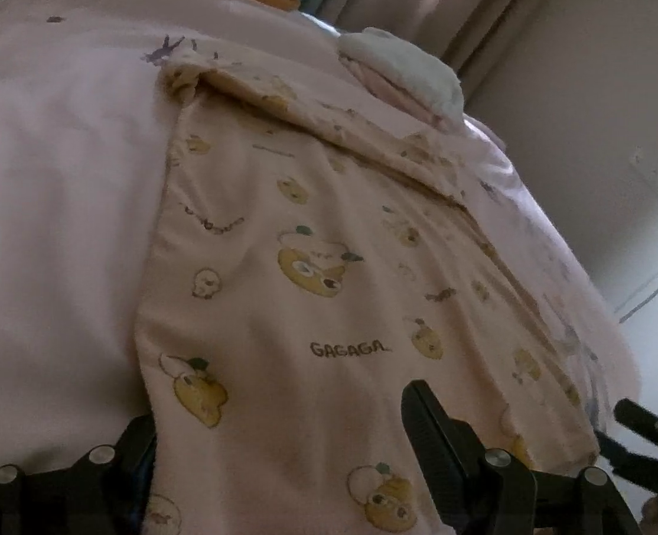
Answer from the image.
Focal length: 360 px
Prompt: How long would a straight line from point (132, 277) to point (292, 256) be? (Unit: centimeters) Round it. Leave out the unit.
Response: 7

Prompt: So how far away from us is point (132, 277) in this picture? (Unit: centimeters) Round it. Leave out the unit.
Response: 11

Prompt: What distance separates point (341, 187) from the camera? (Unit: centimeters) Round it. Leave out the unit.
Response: 23

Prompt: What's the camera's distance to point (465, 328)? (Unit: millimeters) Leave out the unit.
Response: 184

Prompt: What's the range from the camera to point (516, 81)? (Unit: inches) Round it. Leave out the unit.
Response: 52

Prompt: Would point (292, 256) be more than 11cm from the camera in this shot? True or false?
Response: true

